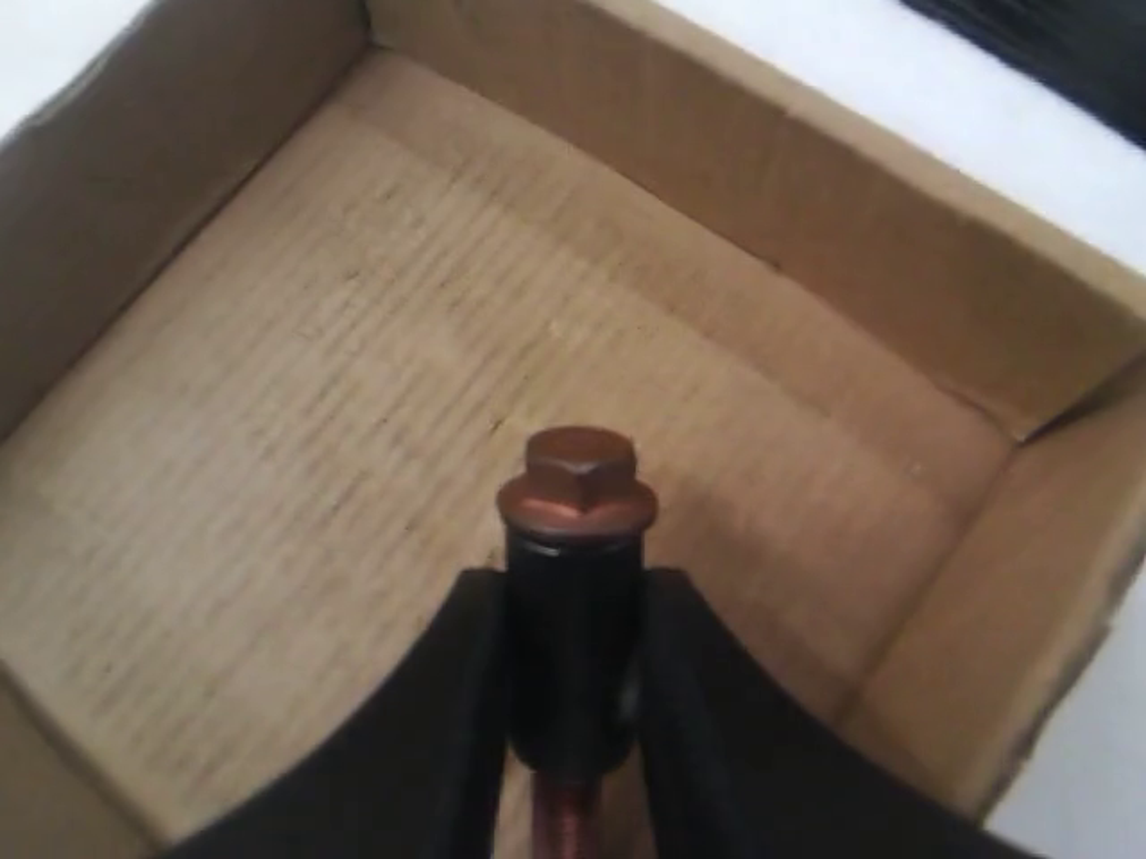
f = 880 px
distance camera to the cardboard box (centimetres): 17
